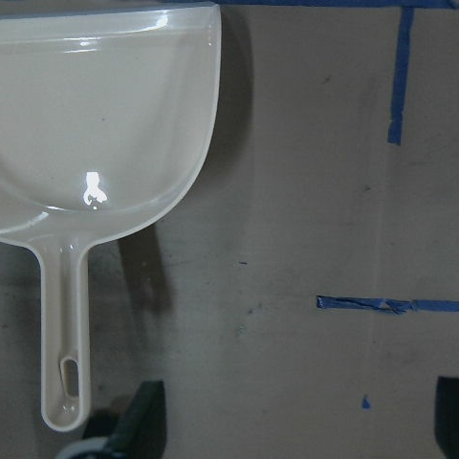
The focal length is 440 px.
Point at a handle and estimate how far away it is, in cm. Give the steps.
Location: (66, 372)
Edge pixels: (60, 243), (66, 431)
Size in the image = √((66 - 60)² + (431 - 243)²) = 188 px
Actual size ≈ 12.7 cm
Depth = focal length · actual size / size in the image = 440 · 12.7 / 188 = 29.7 cm
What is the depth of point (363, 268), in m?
0.372
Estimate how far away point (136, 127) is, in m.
0.352
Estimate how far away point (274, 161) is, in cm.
35.6
